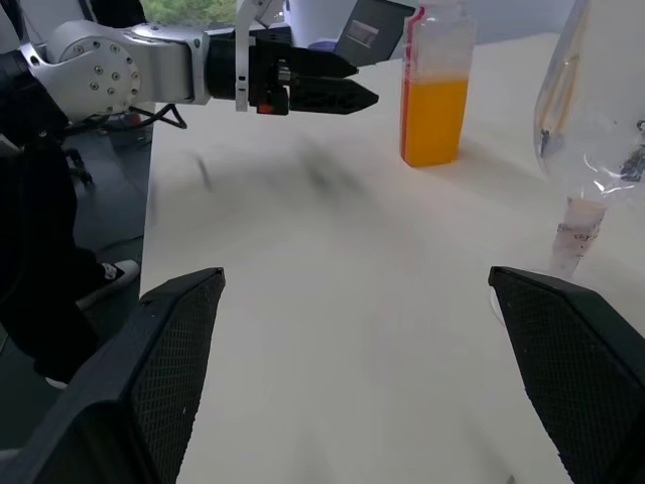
Question: Which lies at a shorter distance from the camera: the spot at (172, 253) or the spot at (340, 403)?
Answer: the spot at (340, 403)

Question: i need the depth for the spot at (454, 195)
Answer in centimetres.
Answer: 36.8 cm

Question: Please compute the straight-line distance between the spot at (172, 253) and the spot at (192, 198). Answer in centimetres.
Answer: 8.4 cm

Question: the spot at (594, 320) vs the spot at (364, 24), which is further away
Answer: the spot at (364, 24)

